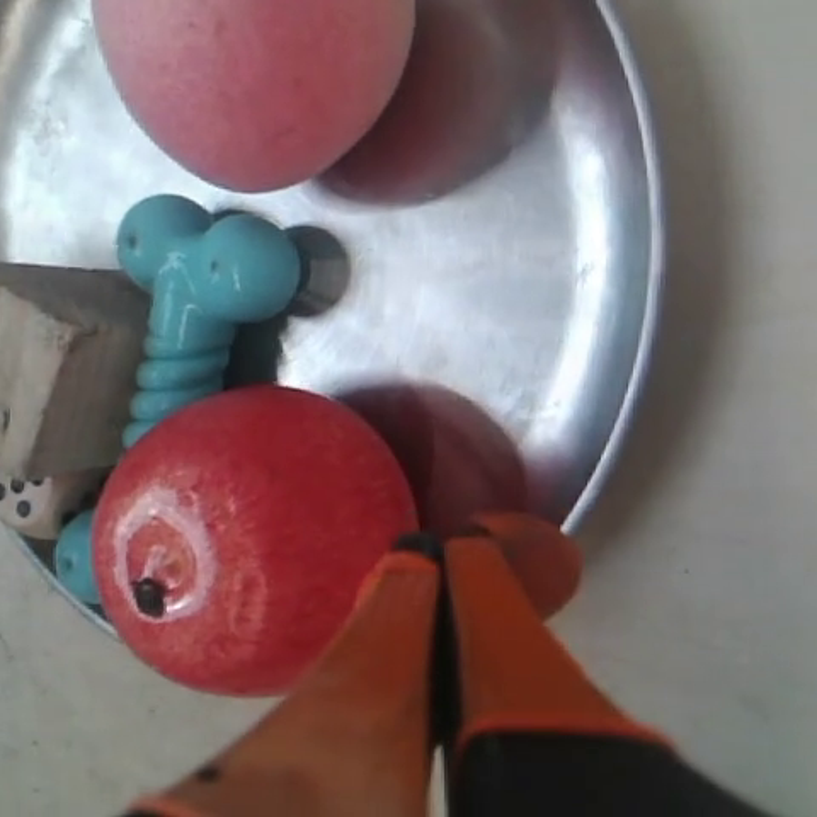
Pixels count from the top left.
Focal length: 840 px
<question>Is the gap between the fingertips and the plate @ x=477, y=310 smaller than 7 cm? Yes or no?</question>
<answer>No.</answer>
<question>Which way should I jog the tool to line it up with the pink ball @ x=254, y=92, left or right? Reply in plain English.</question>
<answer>In this image, the pink ball @ x=254, y=92 sits on the gripper's left.</answer>
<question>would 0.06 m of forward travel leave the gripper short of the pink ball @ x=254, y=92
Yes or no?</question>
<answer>Yes.</answer>
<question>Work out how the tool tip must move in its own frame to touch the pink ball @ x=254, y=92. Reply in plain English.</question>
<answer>In the end effector's own frame, reaching the pink ball @ x=254, y=92 takes a move of 4.3 cm to the left, 6.4 cm up and 10.3 cm forward.</answer>
